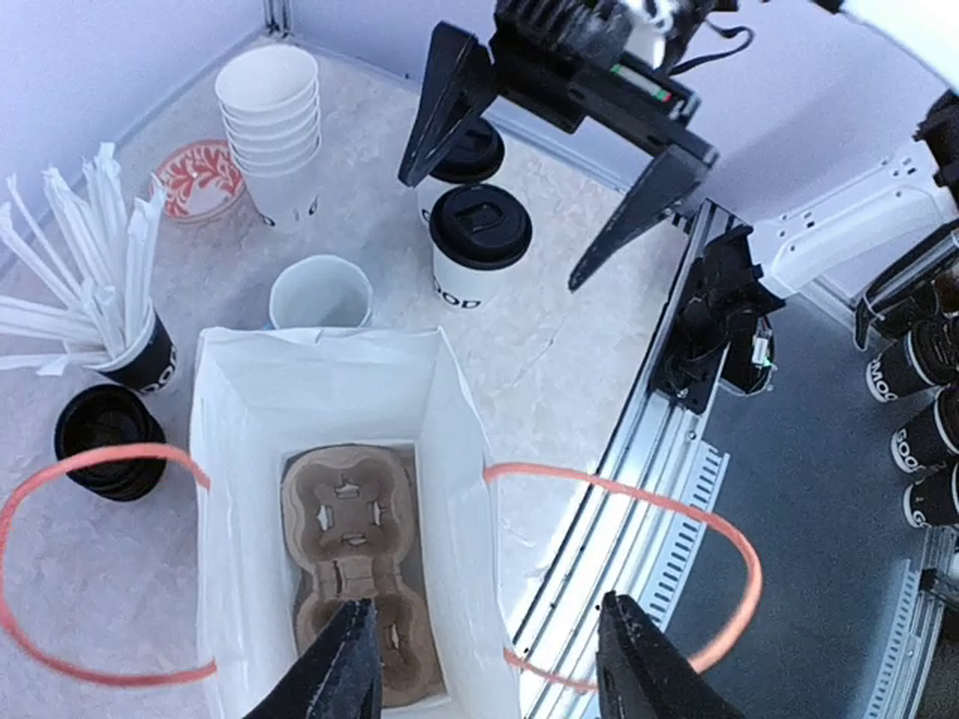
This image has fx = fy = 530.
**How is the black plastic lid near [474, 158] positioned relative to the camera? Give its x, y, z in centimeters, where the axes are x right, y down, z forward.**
(-0.6, -18.5, 46.1)

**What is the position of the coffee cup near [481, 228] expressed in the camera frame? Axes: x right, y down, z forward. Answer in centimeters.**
(0.1, -10.9, 43.0)

